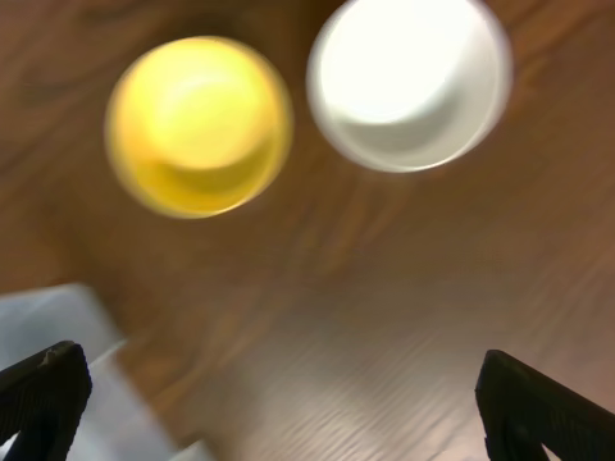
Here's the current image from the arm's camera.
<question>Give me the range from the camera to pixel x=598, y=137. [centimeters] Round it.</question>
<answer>31 cm.</answer>
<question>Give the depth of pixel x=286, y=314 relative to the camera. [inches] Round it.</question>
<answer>13 in.</answer>
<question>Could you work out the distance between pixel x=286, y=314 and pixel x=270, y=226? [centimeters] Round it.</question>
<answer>7 cm.</answer>
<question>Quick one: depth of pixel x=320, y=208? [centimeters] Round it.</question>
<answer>32 cm.</answer>
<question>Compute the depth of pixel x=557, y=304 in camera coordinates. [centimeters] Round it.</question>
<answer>32 cm.</answer>
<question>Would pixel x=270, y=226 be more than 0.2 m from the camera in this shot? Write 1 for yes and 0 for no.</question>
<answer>1</answer>
